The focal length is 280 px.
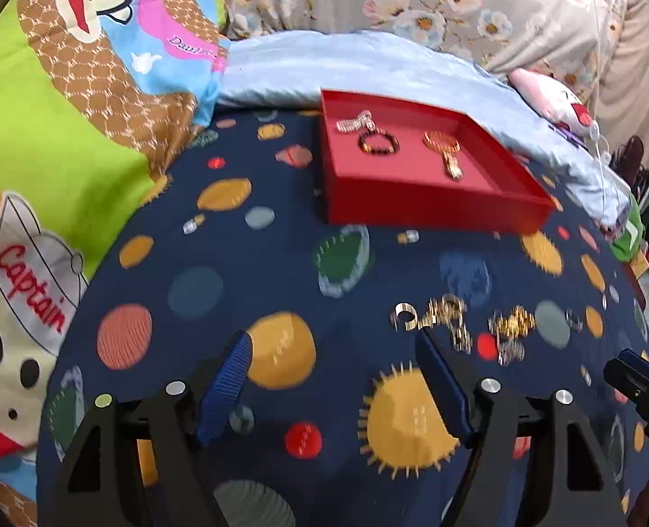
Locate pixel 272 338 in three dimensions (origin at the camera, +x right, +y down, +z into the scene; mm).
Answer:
(-32, 45, 161)

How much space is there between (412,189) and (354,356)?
0.128 metres

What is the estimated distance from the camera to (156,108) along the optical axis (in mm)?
268

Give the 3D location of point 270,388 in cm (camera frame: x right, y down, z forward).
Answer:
(-3.0, 7.0, 14.1)

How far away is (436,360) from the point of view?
0.088m

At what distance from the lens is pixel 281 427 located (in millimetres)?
128

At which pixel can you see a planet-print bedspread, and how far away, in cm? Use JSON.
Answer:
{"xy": [287, 280], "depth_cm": 18.9}

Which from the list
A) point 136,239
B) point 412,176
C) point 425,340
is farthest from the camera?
point 412,176

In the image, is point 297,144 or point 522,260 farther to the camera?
point 297,144

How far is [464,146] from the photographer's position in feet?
1.224

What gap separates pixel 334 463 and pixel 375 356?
2.73 inches

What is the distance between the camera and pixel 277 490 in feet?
0.344

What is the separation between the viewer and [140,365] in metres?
0.136

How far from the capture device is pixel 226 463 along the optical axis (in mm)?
110

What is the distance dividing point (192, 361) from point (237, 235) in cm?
10.6

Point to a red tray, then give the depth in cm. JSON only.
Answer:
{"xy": [421, 209], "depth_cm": 21.4}

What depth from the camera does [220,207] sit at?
9.05 inches

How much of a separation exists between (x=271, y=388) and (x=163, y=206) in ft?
0.645

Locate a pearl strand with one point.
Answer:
(354, 122)

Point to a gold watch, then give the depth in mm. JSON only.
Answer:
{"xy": [453, 168], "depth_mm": 302}

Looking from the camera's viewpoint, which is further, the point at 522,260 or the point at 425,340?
the point at 522,260
